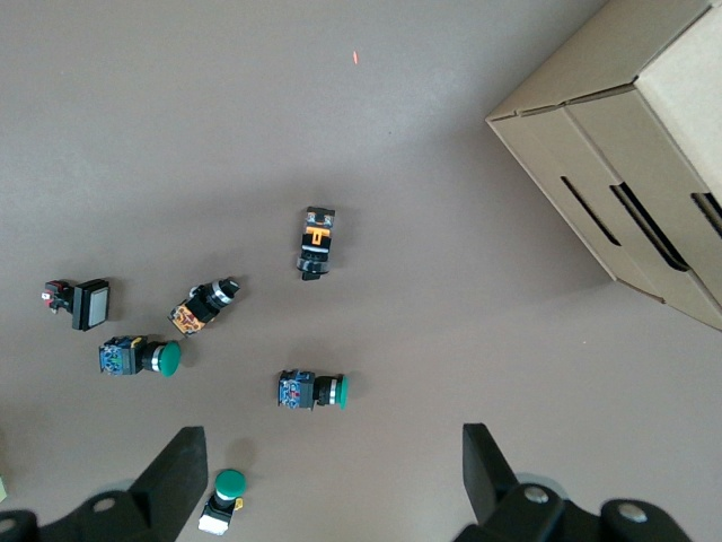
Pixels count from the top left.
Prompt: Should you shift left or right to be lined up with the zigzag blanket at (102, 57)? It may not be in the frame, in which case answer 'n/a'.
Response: n/a

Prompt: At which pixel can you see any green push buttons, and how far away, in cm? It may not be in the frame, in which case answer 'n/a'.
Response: (311, 391), 49.9 cm

